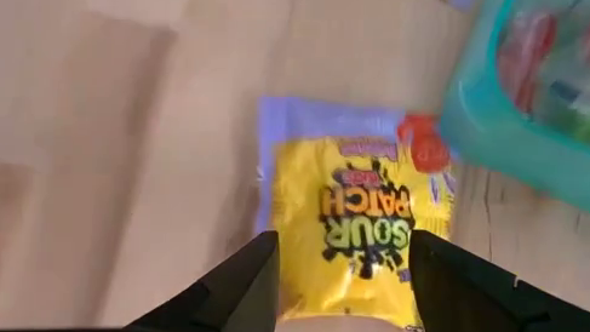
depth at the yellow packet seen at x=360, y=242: 13.7 cm
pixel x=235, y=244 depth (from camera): 15.5 cm
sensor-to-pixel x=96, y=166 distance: 16.2 cm
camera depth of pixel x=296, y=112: 15.3 cm
